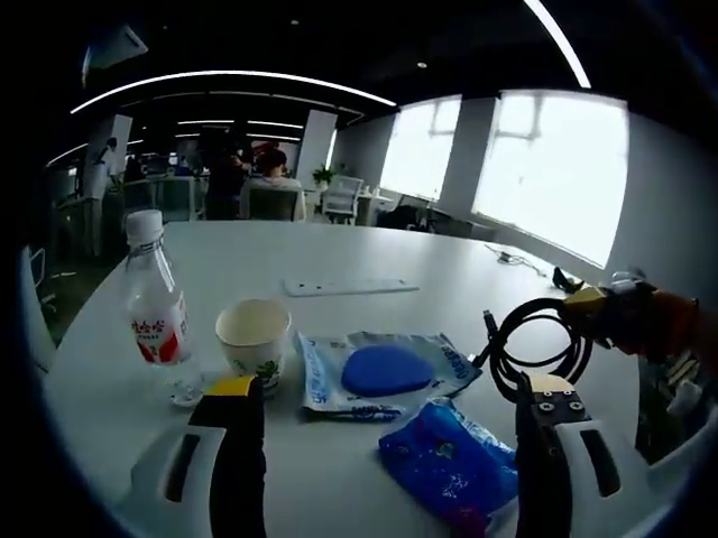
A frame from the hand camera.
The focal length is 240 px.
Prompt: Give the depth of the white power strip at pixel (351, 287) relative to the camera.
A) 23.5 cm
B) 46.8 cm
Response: B

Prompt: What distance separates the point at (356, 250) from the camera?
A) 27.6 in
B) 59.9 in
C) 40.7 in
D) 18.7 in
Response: A

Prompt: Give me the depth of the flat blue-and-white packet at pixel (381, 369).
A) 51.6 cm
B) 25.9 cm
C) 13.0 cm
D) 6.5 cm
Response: B

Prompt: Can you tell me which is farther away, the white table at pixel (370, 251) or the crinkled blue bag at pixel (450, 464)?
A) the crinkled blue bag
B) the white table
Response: B

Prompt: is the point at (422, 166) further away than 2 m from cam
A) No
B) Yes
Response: B

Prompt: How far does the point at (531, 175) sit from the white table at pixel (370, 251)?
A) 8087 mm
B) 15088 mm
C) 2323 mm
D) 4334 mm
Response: C

